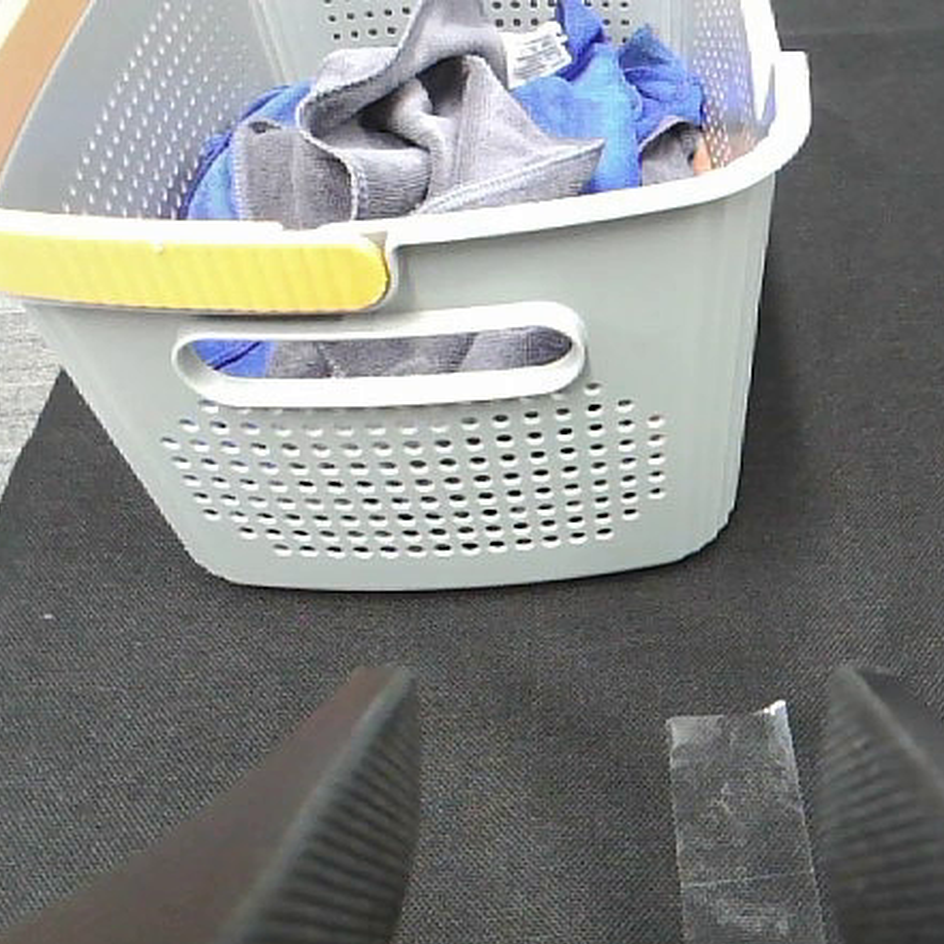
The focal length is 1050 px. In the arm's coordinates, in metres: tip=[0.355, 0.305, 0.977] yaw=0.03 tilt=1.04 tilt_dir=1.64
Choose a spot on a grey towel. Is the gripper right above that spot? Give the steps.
Grey towel: pixel (422, 118)
Going straight down, the gripper lands: below the image
Error right in the image: about -0.081 m
Error up in the image: about 0.304 m
Image right, in the arm's axes = (cos(yaw), sin(yaw)) = (cos(0.03), sin(0.03)) = (1.000, 0.030)
Image up, in the arm's axes = (-sin(yaw), cos(yaw)) = (-0.030, 1.000)
Move = error right * image right + error up * image up = -0.081 * (1.000, 0.030) + 0.304 * (-0.030, 1.000) = (-0.090, 0.302) m
New position = tip + move = (0.355, 0.305) + (-0.090, 0.302) = (0.265, 0.607) m
Length of the move = sqrt((-0.090)^2 + 0.302^2) = 0.315 m
Lined up (within 0.02 m)? 0.315 >= 0.02, so no
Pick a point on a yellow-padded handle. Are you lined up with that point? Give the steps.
Yellow-padded handle: pixel (178, 257)
Going straight down, the gripper lands: below the image
Error right in the image: about -0.121 m
Error up in the image: about 0.170 m
Image right, in the arm's axes = (cos(yaw), sin(yaw)) = (cos(0.03), sin(0.03)) = (1.000, 0.030)
Image up, in the arm's axes = (-sin(yaw), cos(yaw)) = (-0.030, 1.000)
Move = error right * image right + error up * image up = -0.121 * (1.000, 0.030) + 0.170 * (-0.030, 1.000) = (-0.126, 0.166) m
New position = tip + move = (0.355, 0.305) + (-0.126, 0.166) = (0.229, 0.471) m
Length of the move = sqrt((-0.126)^2 + 0.166^2) = 0.208 m
Lined up (within 0.02 m)? 0.208 >= 0.02, so no
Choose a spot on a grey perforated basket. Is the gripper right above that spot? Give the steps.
Grey perforated basket: pixel (457, 459)
Going straight down, the gripper lands: below the image
Error right in the image: about -0.062 m
Error up in the image: about 0.174 m
Image right, in the arm's axes = (cos(yaw), sin(yaw)) = (cos(0.03), sin(0.03)) = (1.000, 0.030)
Image up, in the arm's axes = (-sin(yaw), cos(yaw)) = (-0.030, 1.000)
Move = error right * image right + error up * image up = -0.062 * (1.000, 0.030) + 0.174 * (-0.030, 1.000) = (-0.067, 0.172) m
New position = tip + move = (0.355, 0.305) + (-0.067, 0.172) = (0.288, 0.477) m
Length of the move = sqrt((-0.067)^2 + 0.172^2) = 0.185 m
Lined up (within 0.02 m)? 0.185 >= 0.02, so no
